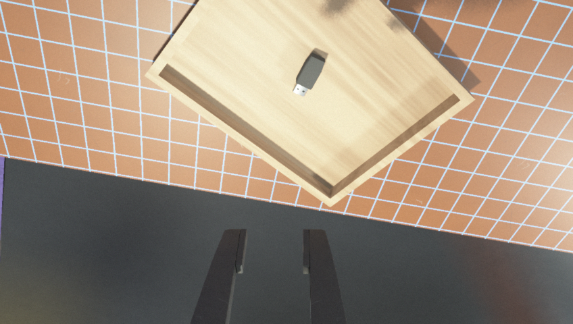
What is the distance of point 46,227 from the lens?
0.341 metres

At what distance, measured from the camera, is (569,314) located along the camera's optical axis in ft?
1.246

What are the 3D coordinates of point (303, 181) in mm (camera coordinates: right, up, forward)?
(12, -13, 279)

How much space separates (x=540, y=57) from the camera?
0.766 ft

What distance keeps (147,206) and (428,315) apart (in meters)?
0.275

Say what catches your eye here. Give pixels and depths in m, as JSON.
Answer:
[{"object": "tray", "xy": [345, 104], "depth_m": 0.254}, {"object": "plug", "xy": [309, 74], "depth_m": 0.235}]

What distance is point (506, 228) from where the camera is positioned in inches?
12.43

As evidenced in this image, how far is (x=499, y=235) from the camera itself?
1.051ft

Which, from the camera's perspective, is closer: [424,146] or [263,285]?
[424,146]

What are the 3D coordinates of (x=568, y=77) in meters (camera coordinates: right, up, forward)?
(0.164, 0.049, 0.240)

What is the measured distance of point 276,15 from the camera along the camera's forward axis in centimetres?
22.3

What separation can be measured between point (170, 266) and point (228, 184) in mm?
114

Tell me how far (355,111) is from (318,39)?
5.2cm

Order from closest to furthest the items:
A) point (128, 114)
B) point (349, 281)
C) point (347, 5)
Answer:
1. point (347, 5)
2. point (128, 114)
3. point (349, 281)

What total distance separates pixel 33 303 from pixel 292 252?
271 mm

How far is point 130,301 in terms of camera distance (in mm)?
399

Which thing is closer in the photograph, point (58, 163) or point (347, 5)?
point (347, 5)

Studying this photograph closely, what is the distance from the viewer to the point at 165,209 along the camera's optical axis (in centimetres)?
32.1
